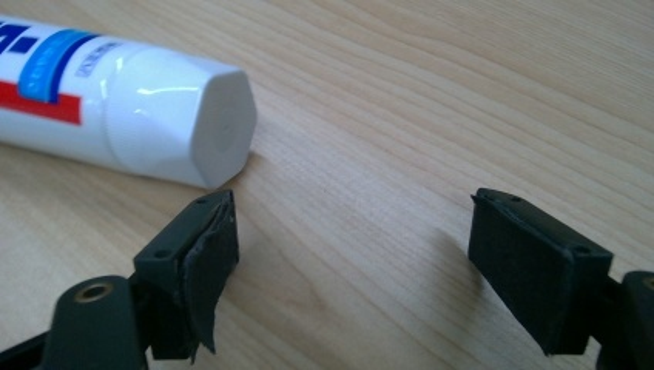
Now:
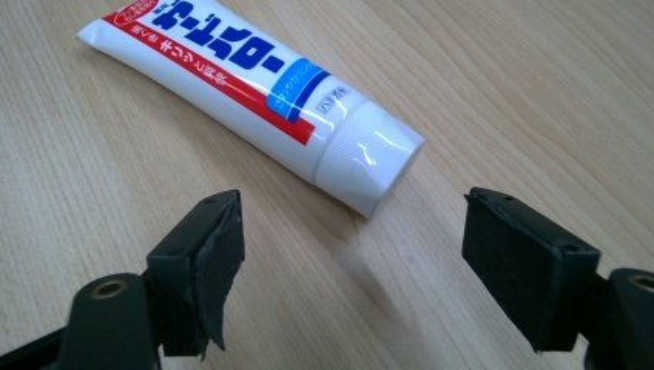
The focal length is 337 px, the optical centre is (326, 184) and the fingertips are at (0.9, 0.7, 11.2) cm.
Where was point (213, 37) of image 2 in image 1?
out of view
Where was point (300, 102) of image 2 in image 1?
[56, 75]
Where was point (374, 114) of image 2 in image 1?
[155, 56]
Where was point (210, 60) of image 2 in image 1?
out of view
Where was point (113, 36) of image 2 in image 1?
out of view
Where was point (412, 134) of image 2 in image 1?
[209, 62]
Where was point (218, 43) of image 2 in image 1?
out of view
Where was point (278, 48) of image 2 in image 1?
[34, 28]
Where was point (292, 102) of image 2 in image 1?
[47, 79]
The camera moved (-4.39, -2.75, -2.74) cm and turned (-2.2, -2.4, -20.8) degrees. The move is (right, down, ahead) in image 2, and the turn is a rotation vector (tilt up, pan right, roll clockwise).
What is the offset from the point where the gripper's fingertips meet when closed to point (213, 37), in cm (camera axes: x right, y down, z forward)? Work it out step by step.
Same point in image 1: out of view, so can't triangulate
Depth by eye ≈ 13.7 cm
Right of the camera = (x - centre x) · depth / focal length = (213 - 326) · 13.7 / 337 = -4.6 cm
Down from the camera = (y - centre y) · depth / focal length = (37 - 184) · 13.7 / 337 = -6.0 cm
From the fingertips = (right, down, depth) - fingertips = (-4.6, -6.0, 13.7) - (0.9, 0.7, 11.2) = (-5.5, -6.7, 2.5) cm
Is that point where the fingertips would close? no
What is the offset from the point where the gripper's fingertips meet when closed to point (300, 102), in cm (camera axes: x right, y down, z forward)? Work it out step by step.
Same point in image 1: (56, 75)
Lens distortion: small
With the camera's turn undone = (56, 75) rotated by (2.2, 2.4, 20.8) degrees = (131, -22)
Parallax in x = 131 - 300 = -169 px
Pixels from centre = 131 - 326 = -195 px
Depth = (focal length · move right - pixels from centre · move ahead) / parallax = (337 · (-4.39) - (-195) · (-2.74)) / (-169) = (-1479.43 - 534.3) / (-169) = -2013.73 / (-169) = 11.9 cm
Right of the camera = (x - centre x) · depth / focal length = (300 - 326) · 11.9 / 337 = -0.9 cm
Down from the camera = (y - centre y) · depth / focal length = (102 - 184) · 11.9 / 337 = -2.9 cm
From the fingertips = (right, down, depth) - fingertips = (-0.9, -2.9, 11.9) - (0.9, 0.7, 11.2) = (-1.8, -3.6, 0.7) cm
Is that point where the fingertips would close? no
